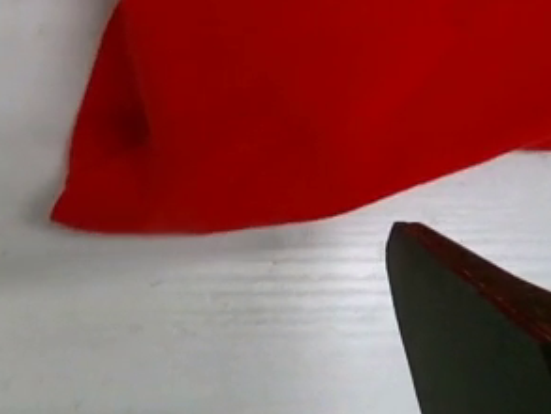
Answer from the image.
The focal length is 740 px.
How far away does the surface at (61, 111) sit from the point where this was shot?
A. 8 cm
B. 32 cm
C. 62 cm
D. 16 cm
D
So how far away from us is the surface at (442, 153) in this picture?
A. 18 cm
B. 2 cm
C. 9 cm
D. 5 cm
A
What's the z-distance of the surface at (12, 350) from the camera?
A. 10 cm
B. 57 cm
C. 32 cm
D. 18 cm
D
i need the depth for the surface at (474, 51)
A. 66 cm
B. 34 cm
C. 18 cm
D. 128 cm
C
